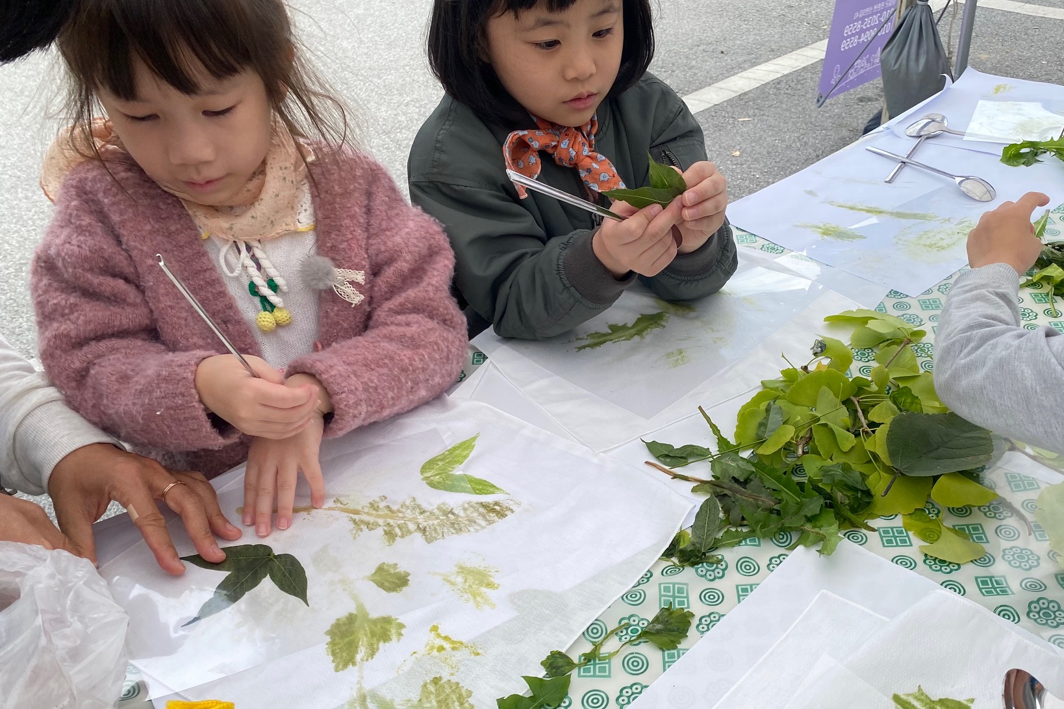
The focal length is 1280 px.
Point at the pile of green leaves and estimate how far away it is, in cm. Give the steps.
Location: (837, 454)
Endpoints: (651, 464), (987, 430)
Size in the image = √((987 − 651)² + (464 − 430)²) = 338 px
Real size ≈ 28.6 cm
Depth = focal length × real size ÷ size in the image = 1280 × 28.6 ÷ 338 = 108.3 cm
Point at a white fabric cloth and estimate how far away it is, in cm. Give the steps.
Location: (436, 610)
Endpoints: (165, 685), (660, 485)
Size in the image = √((660 − 165)² + (685 − 485)²) = 534 px
Real size ≈ 41.3 cm
Depth = focal length × real size ÷ size in the image = 1280 × 41.3 ÷ 534 = 99.0 cm
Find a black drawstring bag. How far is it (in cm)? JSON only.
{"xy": [914, 58], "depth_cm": 208.3}
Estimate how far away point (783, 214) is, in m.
1.580
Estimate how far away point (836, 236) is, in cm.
151.5
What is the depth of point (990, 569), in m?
1.017
